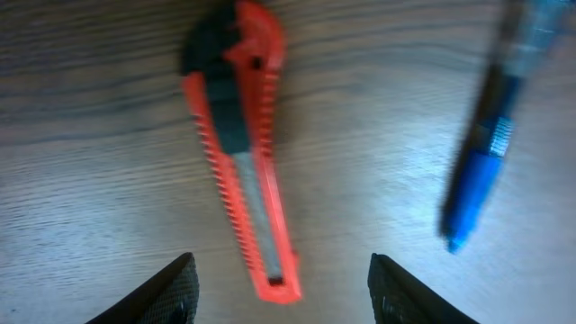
In tool coordinates, the vertical delta from the gripper's pointing axis to the blue pen is 7 centimeters up.
The axial distance from the jaws to the blue pen is 4 centimeters.
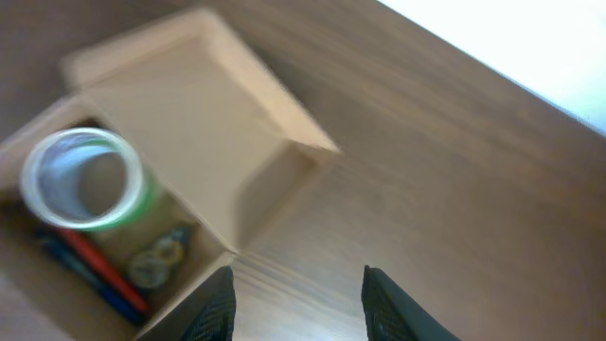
The axial distance from the jaws to the blue pen is 17 centimeters.
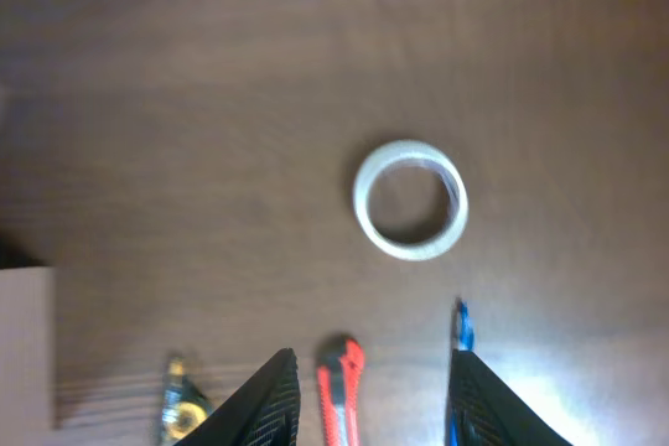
The axial distance from the jaws to the white tape roll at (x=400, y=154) is 26 centimeters.
